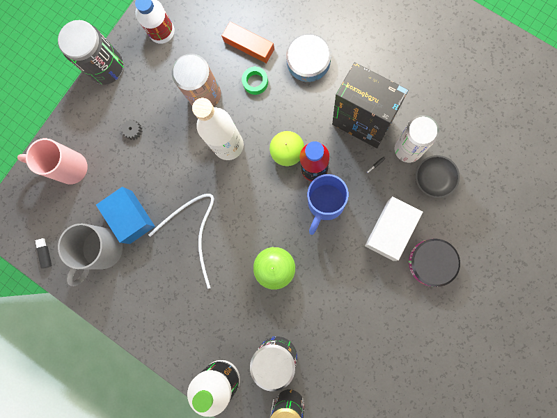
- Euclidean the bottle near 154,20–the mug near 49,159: 33.0 cm.
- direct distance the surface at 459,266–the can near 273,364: 36.7 cm.
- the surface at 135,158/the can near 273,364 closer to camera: The can near 273,364.
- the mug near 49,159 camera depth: 97.9 cm.
